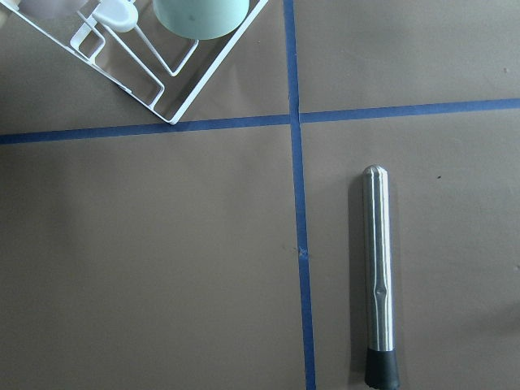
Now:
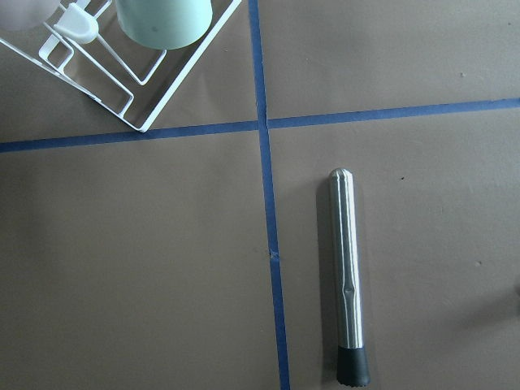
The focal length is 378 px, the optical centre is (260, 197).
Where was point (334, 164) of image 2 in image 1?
[368, 161]
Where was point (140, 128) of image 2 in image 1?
[170, 120]
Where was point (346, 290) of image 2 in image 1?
[377, 291]
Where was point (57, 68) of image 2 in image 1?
[88, 58]
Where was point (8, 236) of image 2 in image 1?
[37, 225]
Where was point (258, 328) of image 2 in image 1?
[285, 327]
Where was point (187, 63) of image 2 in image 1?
[219, 55]
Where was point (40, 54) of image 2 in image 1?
[71, 43]
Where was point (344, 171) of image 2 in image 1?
[379, 168]
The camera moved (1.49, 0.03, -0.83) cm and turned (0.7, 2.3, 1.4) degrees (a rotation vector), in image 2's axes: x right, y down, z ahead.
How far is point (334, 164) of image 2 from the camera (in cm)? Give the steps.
In image 1: (368, 161)
Lens distortion: small
With the camera's turn undone = (368, 161) rotated by (-0.7, -2.3, -1.4) degrees = (351, 164)
Parallax in x = 351 - 334 = 17 px
Pixels from centre = 351 - 260 = 91 px
Depth = (focal length × move right - pixels from centre × move ahead) / parallax = (378 × 1.49 - 91 × (-0.83)) / 17 = (563.22 - (-75.53)) / 17 = 638.75 / 17 = 37.6 cm
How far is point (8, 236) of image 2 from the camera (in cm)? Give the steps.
In image 1: (37, 225)
Lens distortion: small
With the camera's turn undone = (37, 225) rotated by (-0.7, -2.3, -1.4) degrees = (17, 236)
Parallax in x = 17 - 8 = 9 px, too small to triangulate
Depth by eye ≈ 38.6 cm
